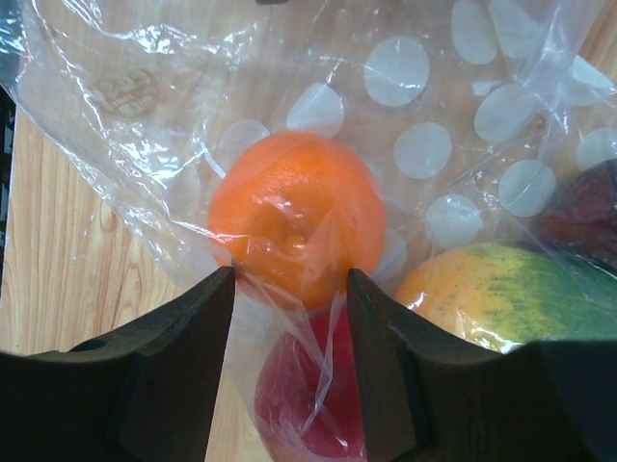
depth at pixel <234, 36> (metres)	0.18
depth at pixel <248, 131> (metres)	0.19
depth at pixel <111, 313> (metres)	0.22
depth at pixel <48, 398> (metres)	0.05
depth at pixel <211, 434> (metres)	0.24
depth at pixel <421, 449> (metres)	0.06
